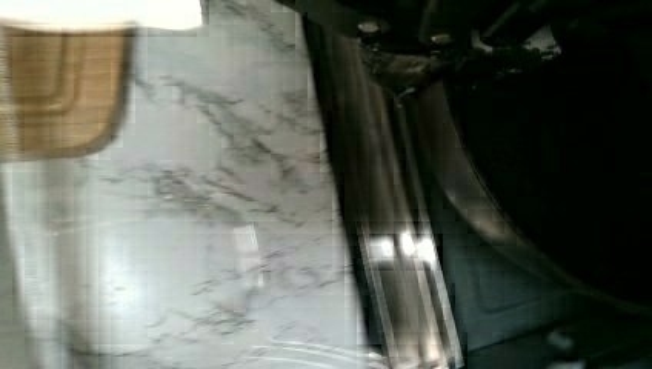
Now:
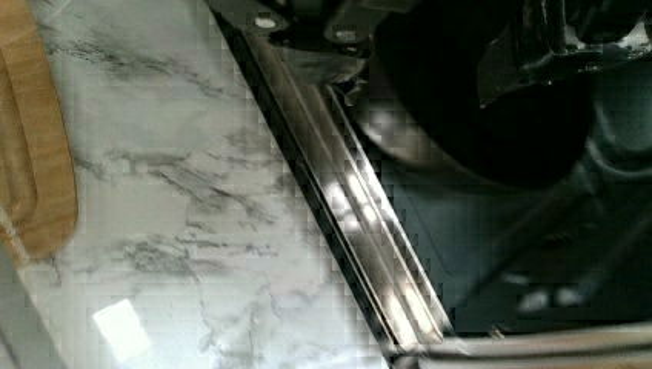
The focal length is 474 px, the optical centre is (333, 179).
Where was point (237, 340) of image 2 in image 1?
[233, 296]
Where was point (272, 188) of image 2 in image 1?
[315, 158]
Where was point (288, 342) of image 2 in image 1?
[284, 317]
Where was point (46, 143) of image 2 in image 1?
[103, 49]
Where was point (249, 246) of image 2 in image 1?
[274, 209]
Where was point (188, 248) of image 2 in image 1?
[212, 190]
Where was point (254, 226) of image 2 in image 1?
[284, 190]
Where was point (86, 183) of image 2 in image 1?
[135, 99]
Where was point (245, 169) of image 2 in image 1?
[292, 131]
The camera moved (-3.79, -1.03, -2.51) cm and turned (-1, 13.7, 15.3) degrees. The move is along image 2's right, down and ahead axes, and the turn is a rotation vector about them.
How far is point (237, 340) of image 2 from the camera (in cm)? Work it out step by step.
In image 1: (233, 296)
Lens distortion: small
With the camera's turn undone = (233, 296) rotated by (1, -13.7, -15.3) degrees = (145, 335)
Parallax in x = 145 - 237 = -92 px
Pixels from centre = 145 - 333 = -188 px
Depth = (focal length × move right - pixels from centre × move ahead) / parallax = (474 × (-3.79) - (-188) × (-2.51)) / (-92) = (-1796.46 - 471.88) / (-92) = -2268.34 / (-92) = 24.7 cm
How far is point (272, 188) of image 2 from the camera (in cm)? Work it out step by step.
In image 1: (315, 158)
Lens distortion: small
With the camera's turn undone = (315, 158) rotated by (1, -13.7, -15.3) degrees = (193, 170)
Parallax in x = 193 - 272 = -79 px
Pixels from centre = 193 - 333 = -140 px
Depth = (focal length × move right - pixels from centre × move ahead) / parallax = (474 × (-3.79) - (-140) × (-2.51)) / (-79) = (-1796.46 - 351.4) / (-79) = -2147.86 / (-79) = 27.2 cm
